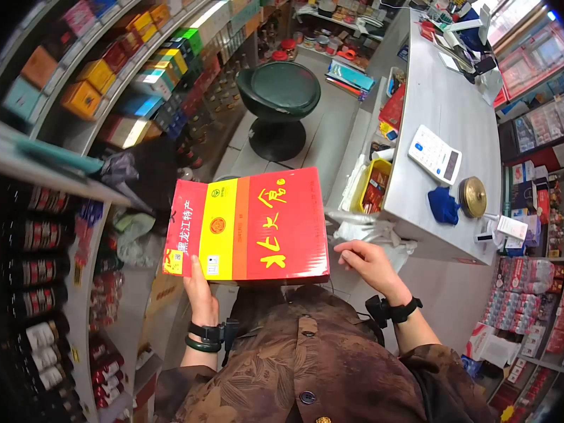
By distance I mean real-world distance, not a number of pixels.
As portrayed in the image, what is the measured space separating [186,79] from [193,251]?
59.1 centimetres

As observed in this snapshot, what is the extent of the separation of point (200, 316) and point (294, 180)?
1.121 ft

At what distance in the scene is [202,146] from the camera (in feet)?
4.232

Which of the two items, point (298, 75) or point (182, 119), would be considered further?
point (298, 75)

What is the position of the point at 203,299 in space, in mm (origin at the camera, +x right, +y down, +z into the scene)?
(-153, 170, 375)

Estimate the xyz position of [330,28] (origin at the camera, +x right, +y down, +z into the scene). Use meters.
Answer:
(0.408, -1.606, 1.357)

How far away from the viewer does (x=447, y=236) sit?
45.2 cm

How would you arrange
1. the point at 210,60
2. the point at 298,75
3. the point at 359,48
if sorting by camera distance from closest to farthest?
the point at 210,60, the point at 298,75, the point at 359,48

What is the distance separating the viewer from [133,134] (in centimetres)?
50.2

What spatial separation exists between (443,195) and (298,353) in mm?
478

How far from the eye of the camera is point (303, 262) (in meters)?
0.390

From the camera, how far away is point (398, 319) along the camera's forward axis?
1.061 feet

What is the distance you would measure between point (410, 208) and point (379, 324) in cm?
27.4

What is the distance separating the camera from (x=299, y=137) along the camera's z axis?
55.84 inches

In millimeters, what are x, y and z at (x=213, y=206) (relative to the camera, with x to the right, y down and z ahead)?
(-157, -11, 479)

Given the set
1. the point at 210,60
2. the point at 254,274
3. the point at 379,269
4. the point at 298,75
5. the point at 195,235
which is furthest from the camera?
the point at 298,75

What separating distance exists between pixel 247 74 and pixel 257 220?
2.342 feet

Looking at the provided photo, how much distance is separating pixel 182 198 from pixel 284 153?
104.6 cm

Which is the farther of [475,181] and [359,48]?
[359,48]

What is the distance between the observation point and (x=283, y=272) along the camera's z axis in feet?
1.276

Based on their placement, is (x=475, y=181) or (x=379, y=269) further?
(x=475, y=181)

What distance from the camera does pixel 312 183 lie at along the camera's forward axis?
1.481ft

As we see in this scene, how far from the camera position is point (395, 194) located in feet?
1.474
